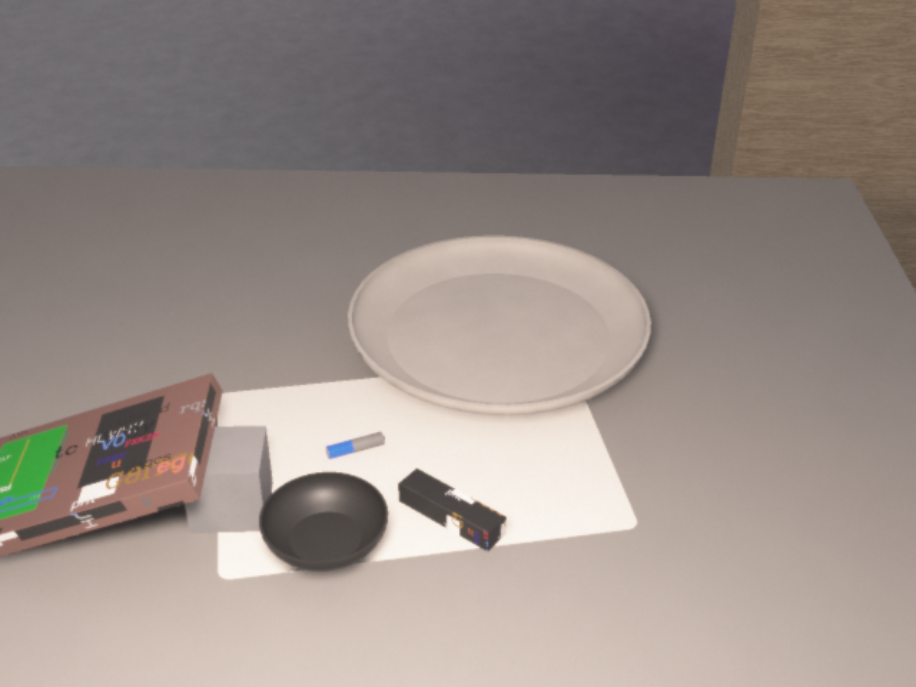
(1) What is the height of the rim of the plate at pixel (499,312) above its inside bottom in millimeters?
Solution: 22mm
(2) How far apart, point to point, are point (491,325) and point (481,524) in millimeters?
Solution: 260mm
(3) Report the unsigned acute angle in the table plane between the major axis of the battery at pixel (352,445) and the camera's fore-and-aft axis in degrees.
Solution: 66°
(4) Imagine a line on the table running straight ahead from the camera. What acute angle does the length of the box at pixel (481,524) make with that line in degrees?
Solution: 52°
